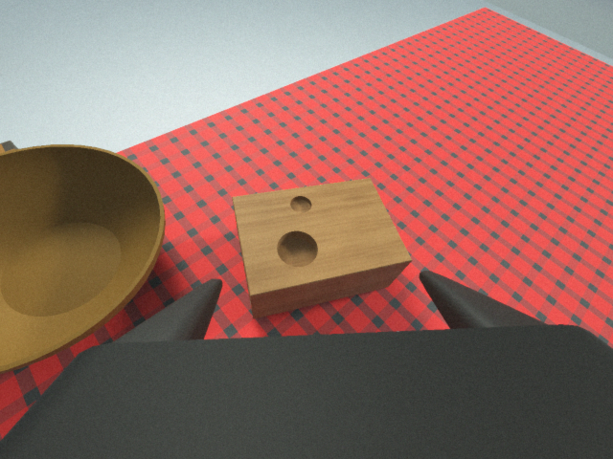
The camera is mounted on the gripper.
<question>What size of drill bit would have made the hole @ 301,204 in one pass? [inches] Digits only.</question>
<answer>0.7</answer>
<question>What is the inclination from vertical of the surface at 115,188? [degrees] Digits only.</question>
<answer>47</answer>
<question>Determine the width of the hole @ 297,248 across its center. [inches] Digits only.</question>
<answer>1.2</answer>
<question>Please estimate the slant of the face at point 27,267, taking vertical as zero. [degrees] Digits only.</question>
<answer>90</answer>
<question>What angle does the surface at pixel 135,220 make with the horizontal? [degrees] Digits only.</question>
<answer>36</answer>
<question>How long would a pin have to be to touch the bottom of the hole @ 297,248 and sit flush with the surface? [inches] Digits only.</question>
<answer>0.4</answer>
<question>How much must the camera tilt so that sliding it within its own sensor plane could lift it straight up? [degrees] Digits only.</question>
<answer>57</answer>
